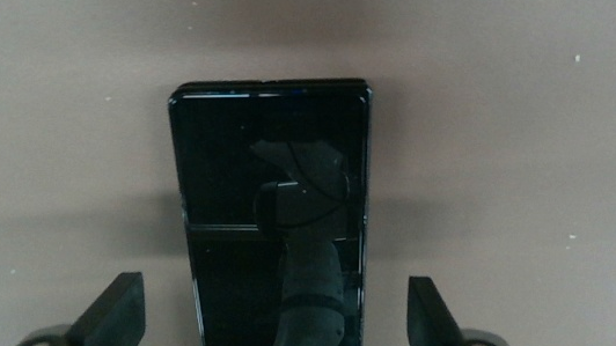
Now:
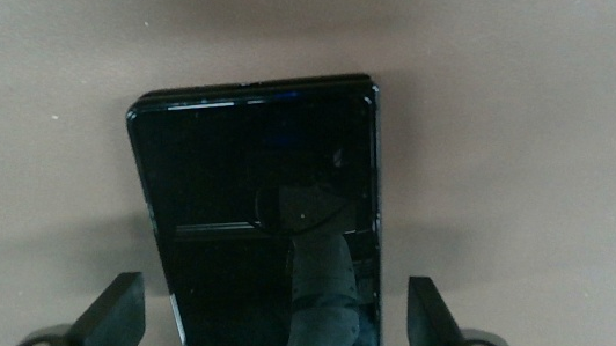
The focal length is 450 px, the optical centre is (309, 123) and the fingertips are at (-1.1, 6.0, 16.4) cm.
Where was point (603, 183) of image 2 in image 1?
[554, 182]
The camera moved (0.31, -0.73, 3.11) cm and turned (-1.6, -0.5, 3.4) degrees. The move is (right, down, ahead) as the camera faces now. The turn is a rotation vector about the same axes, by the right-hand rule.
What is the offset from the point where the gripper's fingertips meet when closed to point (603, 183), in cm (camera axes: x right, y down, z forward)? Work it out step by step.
Match in image 1: (554, 182)
Lens distortion: small
Without the rotation = (554, 182) rotated by (1.6, 0.5, -3.4) degrees = (561, 155)
Parallax in x = 561 - 603 = -42 px
Pixels from centre = 561 - 309 = 252 px
Depth = (focal length · move right - pixels from centre · move ahead) / parallax = (450 · 0.31 - 252 · 3.11) / (-42) = (139.5 - 783.72) / (-42) = -644.22 / (-42) = 15.3 cm
Right of the camera = (x - centre x) · depth / focal length = (603 - 309) · 15.3 / 450 = 10.0 cm
Down from the camera = (y - centre y) · depth / focal length = (183 - 123) · 15.3 / 450 = 2.0 cm
Offset = (right, down, depth) - fingertips = (10.0, 2.0, 15.3) - (-1.1, 6.0, 16.4) = (11.1, -4.0, -1.1) cm
Is that point where the fingertips would close? no
